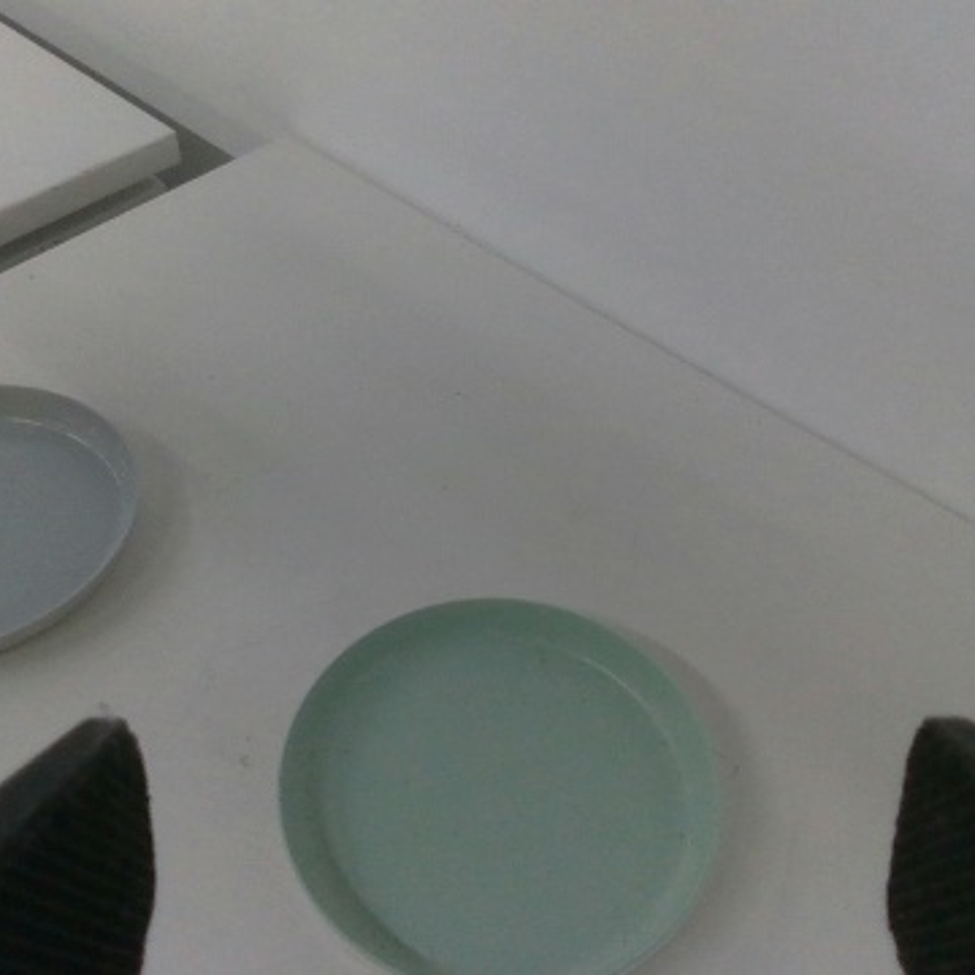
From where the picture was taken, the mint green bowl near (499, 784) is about 535 millimeters away.
